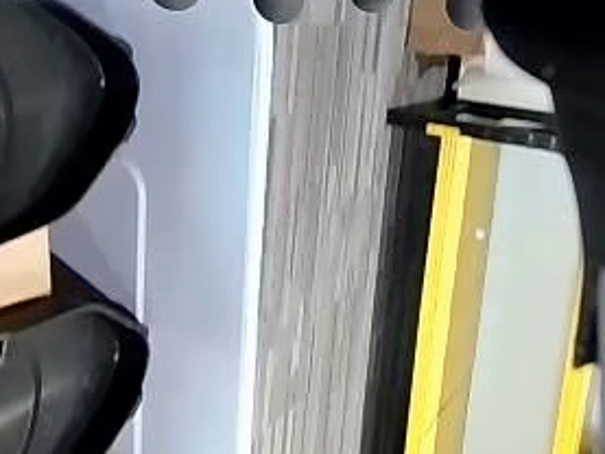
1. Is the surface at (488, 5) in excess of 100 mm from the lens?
No
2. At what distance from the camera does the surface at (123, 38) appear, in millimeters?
385 mm
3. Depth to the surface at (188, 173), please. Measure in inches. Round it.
17 in
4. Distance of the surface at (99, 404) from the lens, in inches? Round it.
18 in
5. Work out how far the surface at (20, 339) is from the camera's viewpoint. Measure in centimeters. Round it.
36 cm
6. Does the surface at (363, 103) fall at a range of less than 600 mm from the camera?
No
